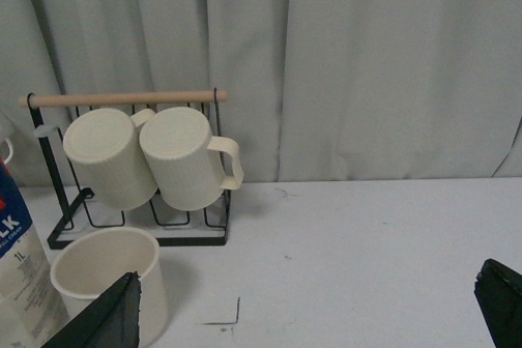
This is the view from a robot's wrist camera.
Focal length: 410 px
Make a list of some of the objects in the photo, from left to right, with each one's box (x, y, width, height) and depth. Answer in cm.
1. black metal mug rack: [25, 89, 206, 161]; 52.5 cm
2. white mug: [63, 108, 94, 102]; 41.8 cm
3. white mug: [139, 107, 104, 104]; 41.6 cm

